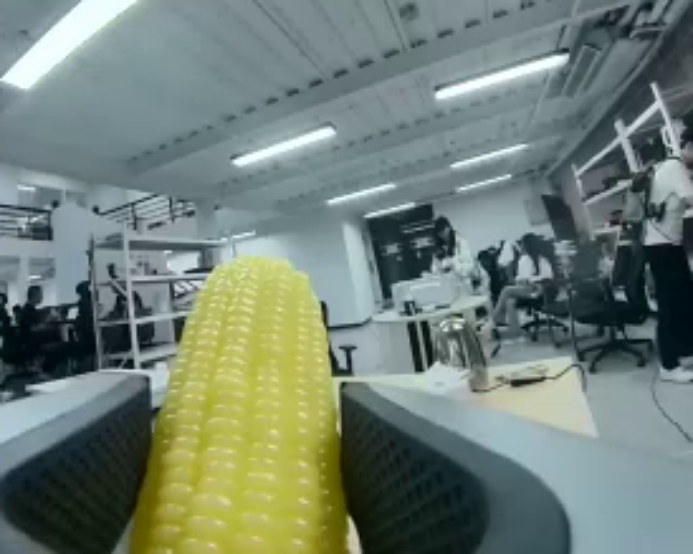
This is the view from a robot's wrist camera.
Farther one, the spot at column 522, row 347 or the spot at column 39, row 135? The spot at column 522, row 347
Which object has the greater depth, the spot at column 380, row 145 or the spot at column 51, row 54? The spot at column 380, row 145
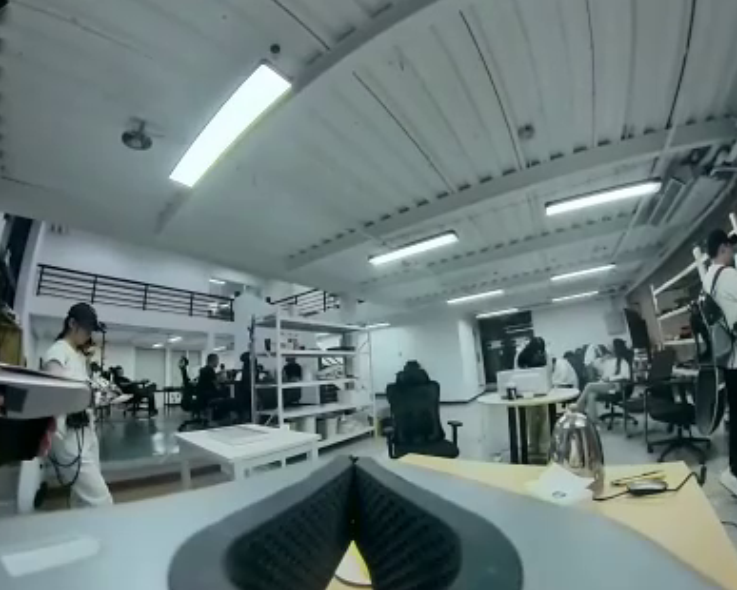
Farther one, the spot at column 358, row 166 or the spot at column 115, row 282? The spot at column 115, row 282
Which object has the greater depth, the spot at column 395, row 442 or the spot at column 271, row 318? The spot at column 271, row 318
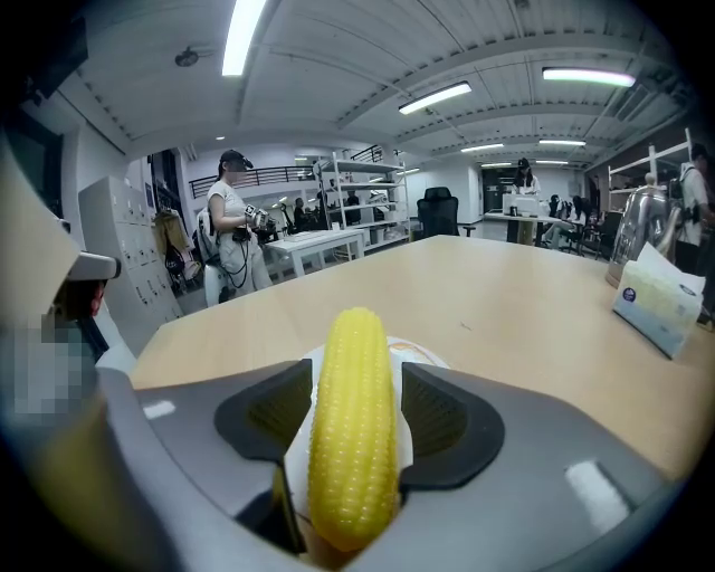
Farther one, the spot at column 368, row 206 or the spot at column 388, row 193? The spot at column 388, row 193
Which object has the greater depth, the spot at column 426, row 294 or the spot at column 325, row 285? The spot at column 325, row 285
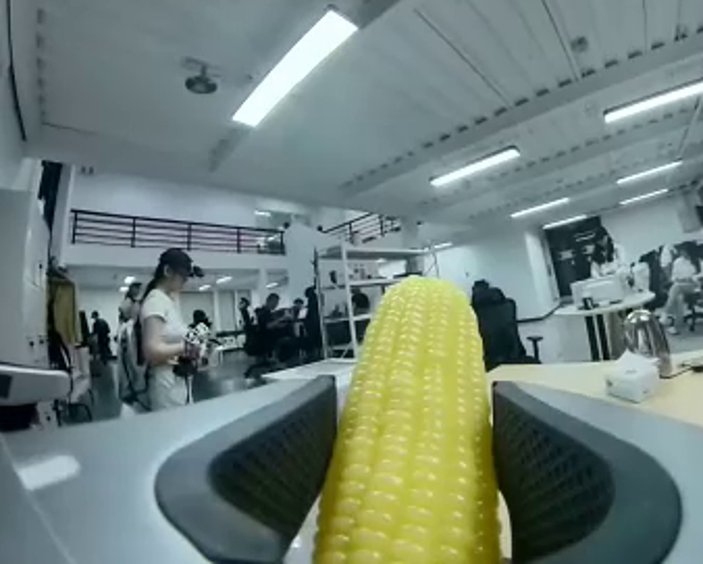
Farther one, the spot at column 294, row 192 or the spot at column 543, row 132? The spot at column 294, row 192
Which object has the greater depth, the spot at column 296, row 350 or the spot at column 500, row 325? The spot at column 296, row 350
